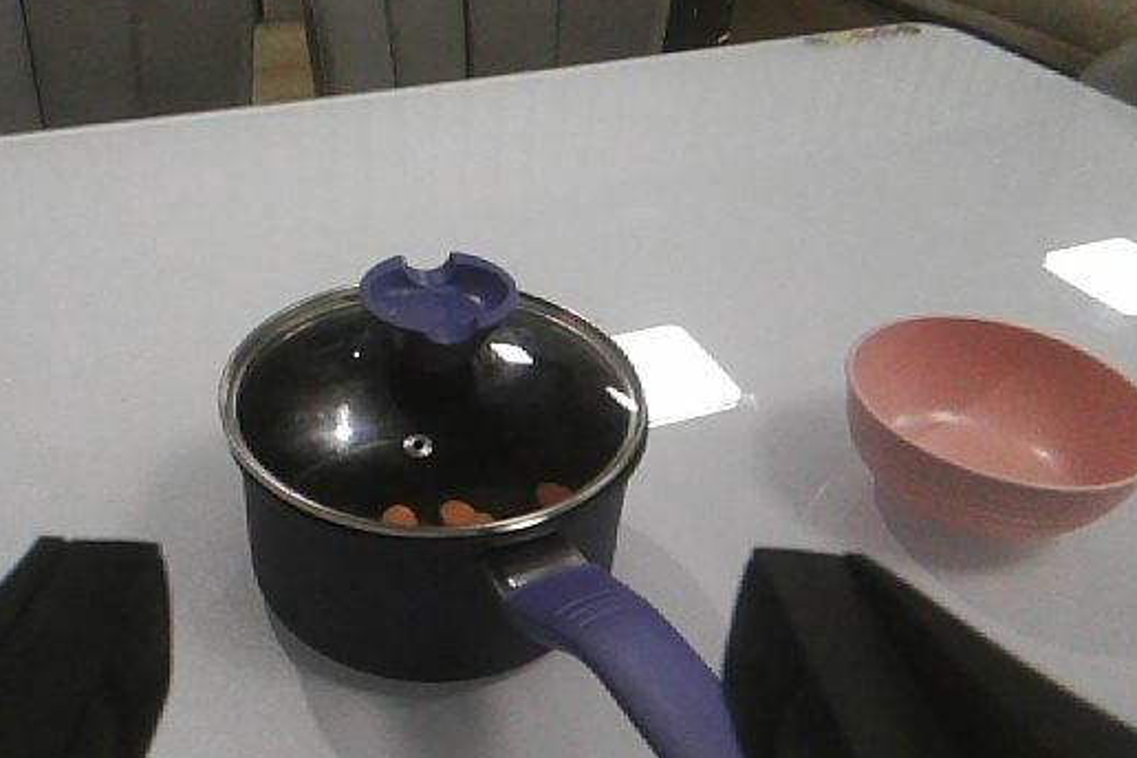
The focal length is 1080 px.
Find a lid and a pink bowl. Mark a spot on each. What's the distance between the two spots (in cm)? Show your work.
Lid: at (417, 402), depth: about 41.5 cm
Pink bowl: at (994, 426), depth: about 53.6 cm
Gap in the image plane: about 28.2 cm
Depth gap = 53.6 - 41.5 = 12.1 cm
Straight-line distance = sqrt(gap in the image plane^2 + depth gap^2) = sqrt(28.2^2 + 12.1^2) = 30.7 cm
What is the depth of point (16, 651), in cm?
8.6
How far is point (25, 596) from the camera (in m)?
0.093
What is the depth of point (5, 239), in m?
0.706
